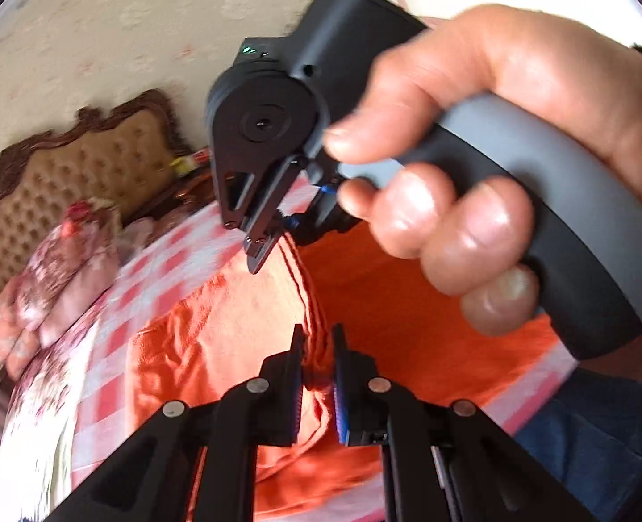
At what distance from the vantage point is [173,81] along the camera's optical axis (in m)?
1.09

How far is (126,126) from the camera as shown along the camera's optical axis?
1026 mm

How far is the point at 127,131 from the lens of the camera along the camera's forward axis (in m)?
1.04

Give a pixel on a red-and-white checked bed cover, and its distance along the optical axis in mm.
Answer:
(143, 275), 430 mm

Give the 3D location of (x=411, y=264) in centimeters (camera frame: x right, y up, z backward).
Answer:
(6.9, -0.2, -20.4)

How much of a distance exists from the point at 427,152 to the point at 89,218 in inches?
50.26

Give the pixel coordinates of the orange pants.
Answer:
[233, 311]

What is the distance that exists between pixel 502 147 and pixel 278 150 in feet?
0.27

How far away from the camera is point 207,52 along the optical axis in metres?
1.09

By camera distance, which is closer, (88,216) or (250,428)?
(250,428)

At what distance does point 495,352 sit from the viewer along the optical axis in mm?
129

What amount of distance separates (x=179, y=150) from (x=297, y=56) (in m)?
1.45

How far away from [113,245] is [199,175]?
500 mm

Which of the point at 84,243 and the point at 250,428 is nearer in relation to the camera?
the point at 250,428

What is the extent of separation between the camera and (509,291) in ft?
0.21

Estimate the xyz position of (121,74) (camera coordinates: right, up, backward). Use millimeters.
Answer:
(-1075, 1013, -924)

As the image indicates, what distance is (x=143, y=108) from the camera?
103.0 cm

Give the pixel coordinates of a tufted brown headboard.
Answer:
(81,168)

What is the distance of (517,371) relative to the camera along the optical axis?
0.12 metres

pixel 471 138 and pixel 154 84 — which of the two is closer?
pixel 471 138
